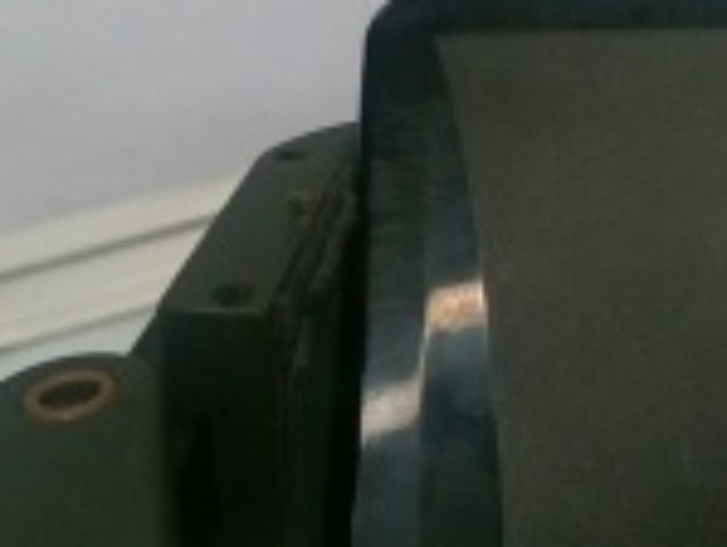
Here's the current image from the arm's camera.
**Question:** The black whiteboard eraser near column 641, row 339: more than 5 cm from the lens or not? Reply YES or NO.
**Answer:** YES.

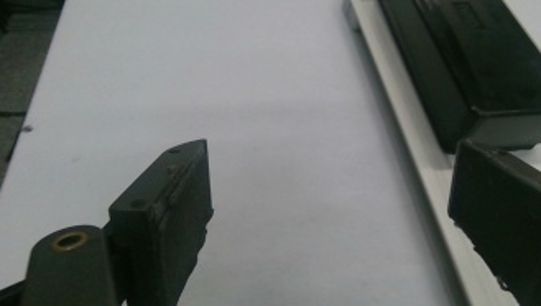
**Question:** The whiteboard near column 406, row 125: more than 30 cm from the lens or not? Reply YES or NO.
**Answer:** NO.

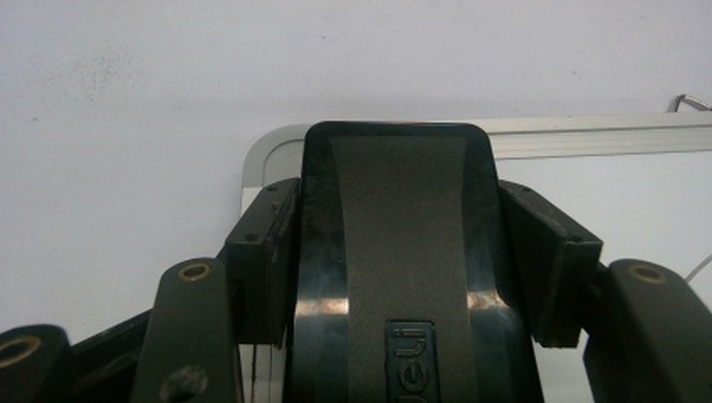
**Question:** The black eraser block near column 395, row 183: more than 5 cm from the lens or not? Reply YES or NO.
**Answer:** YES.

